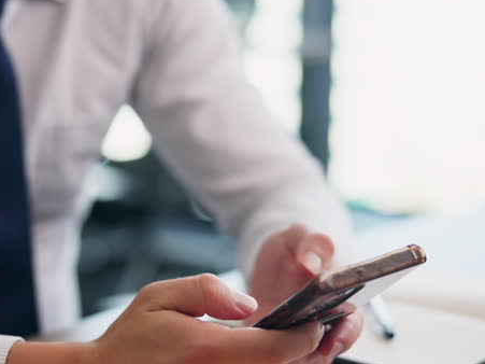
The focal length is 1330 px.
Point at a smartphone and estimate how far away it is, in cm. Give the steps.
Pixel: (344, 288)
Opposite edges: (256, 326), (424, 253)
Span in pixels = sqrt((424 - 256)^2 + (326 - 253)^2) = 183 px
Real span: about 11.0 cm
Depth = focal length * real span / span in pixels = 1330 * 11.0 / 183 = 79.9 cm
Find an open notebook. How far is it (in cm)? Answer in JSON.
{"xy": [462, 333], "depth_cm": 105.1}
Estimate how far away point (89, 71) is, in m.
1.33
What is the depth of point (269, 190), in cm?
129.8
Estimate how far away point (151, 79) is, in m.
1.38
